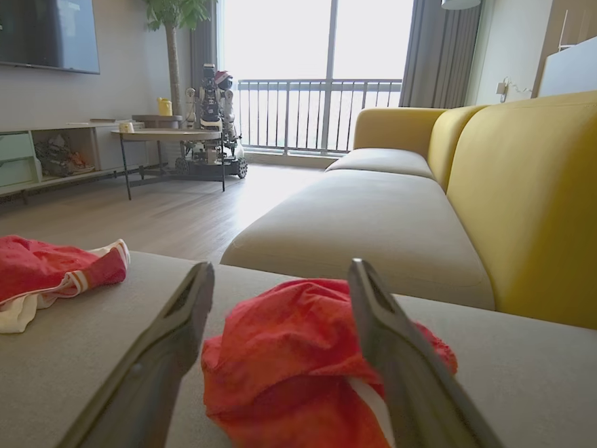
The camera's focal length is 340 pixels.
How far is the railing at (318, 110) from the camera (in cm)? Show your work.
Real size ≈ 78.0 cm
Edges: (318, 79), (318, 153)
Size in the image = 153 − 79 = 74 px
Distance = focal length × real size ÷ size in the image = 340 × 78.0 ÷ 74 = 358.4 cm
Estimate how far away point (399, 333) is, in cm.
7.1
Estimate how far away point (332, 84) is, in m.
3.57
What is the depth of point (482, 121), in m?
1.08
